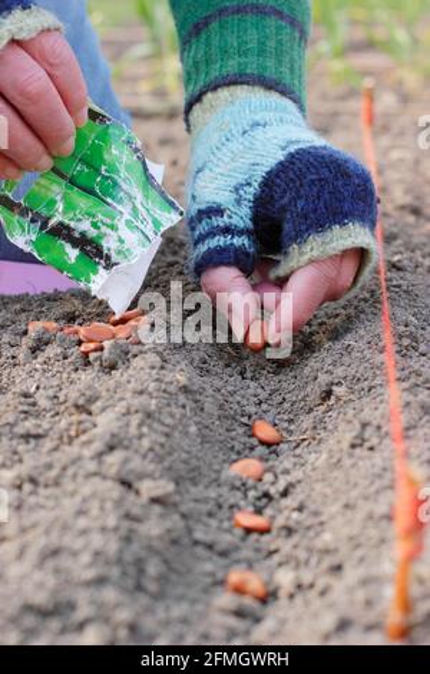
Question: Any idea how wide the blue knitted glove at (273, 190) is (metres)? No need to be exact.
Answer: 0.09 metres

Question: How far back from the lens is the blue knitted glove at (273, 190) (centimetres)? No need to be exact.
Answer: 77 centimetres

